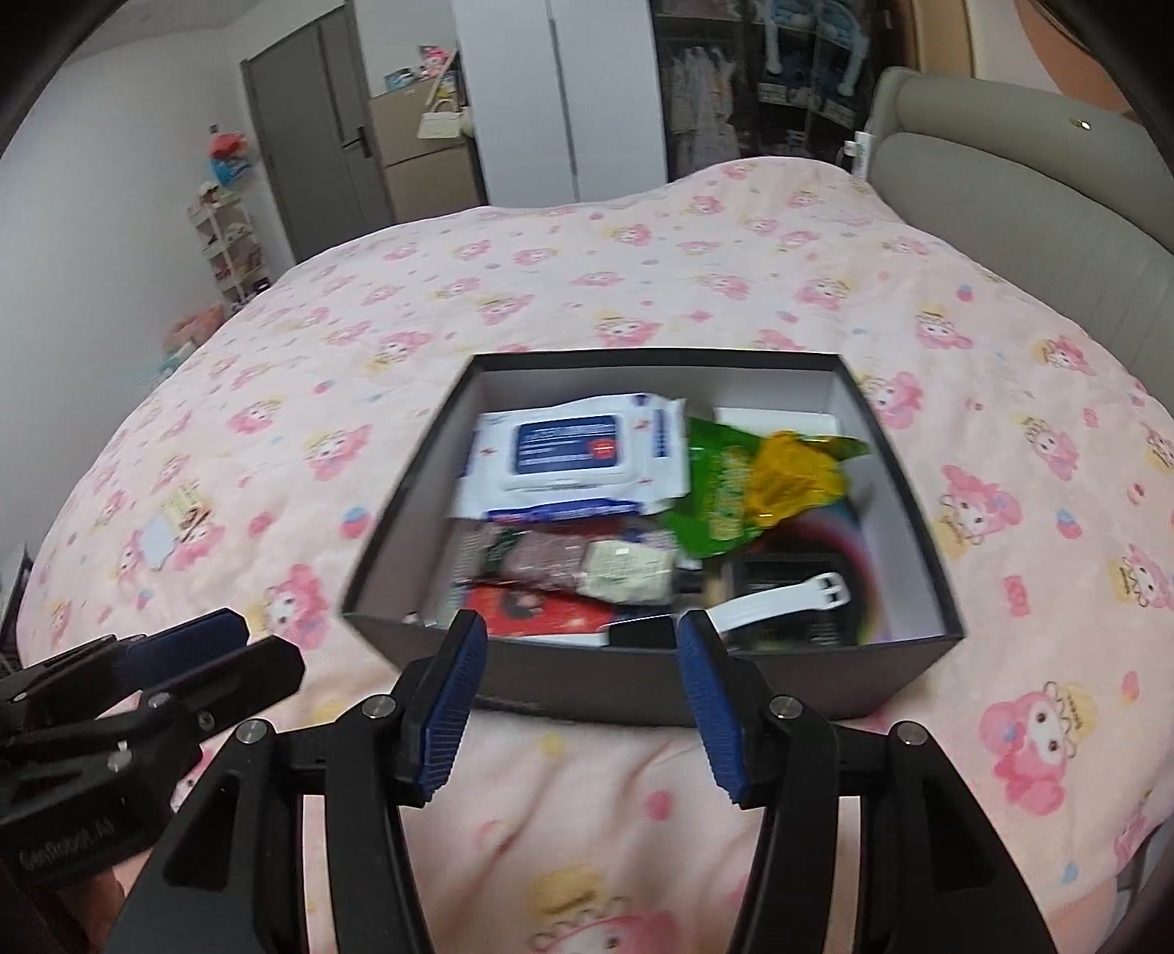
Q: Distance, the wipes pack at column 605, row 455 to the pink blanket at column 564, row 839 in centimeters? A rough figure will do. Tell me briefly.
A: roughly 24 cm
Q: Length of the wipes pack at column 605, row 455 in centimeters? A rough figure will do. Tell me briefly.
A: close to 16 cm
Q: Which is more close to camera, the pink blanket at column 564, row 839 or the wipes pack at column 605, row 455? Tell me briefly.
A: The pink blanket.
